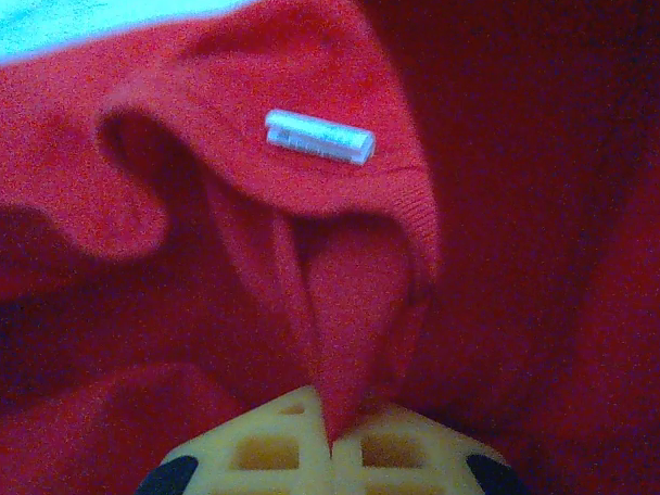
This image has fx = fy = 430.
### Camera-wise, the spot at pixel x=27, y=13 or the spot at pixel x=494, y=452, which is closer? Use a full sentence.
In the depth comparison of the spot at pixel x=27, y=13 and the spot at pixel x=494, y=452, the closer one is the spot at pixel x=494, y=452.

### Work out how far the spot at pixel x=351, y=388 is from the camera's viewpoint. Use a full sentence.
As far as I can tell, the spot at pixel x=351, y=388 is 7.3 cm from the camera.

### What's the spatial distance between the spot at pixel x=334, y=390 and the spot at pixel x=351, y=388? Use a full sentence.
In the real scene, the spot at pixel x=334, y=390 and the spot at pixel x=351, y=388 are separated by 0.3 cm, point to point.

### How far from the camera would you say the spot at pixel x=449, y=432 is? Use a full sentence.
The depth of the spot at pixel x=449, y=432 is 7.0 cm.

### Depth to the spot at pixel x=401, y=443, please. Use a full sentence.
The range from the camera to the spot at pixel x=401, y=443 is 7.1 cm.

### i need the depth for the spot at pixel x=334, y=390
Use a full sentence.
The z-distance from the camera to the spot at pixel x=334, y=390 is 7.4 cm.

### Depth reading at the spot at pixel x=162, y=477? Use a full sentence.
The depth of the spot at pixel x=162, y=477 is 5.9 cm.

